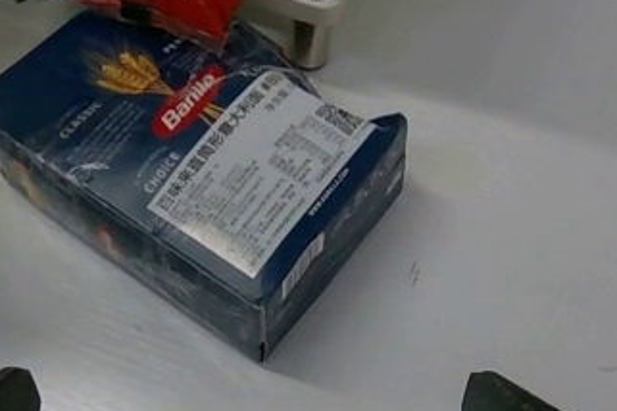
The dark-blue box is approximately 0.21 m in width.
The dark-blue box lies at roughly 0.37 m from the camera.
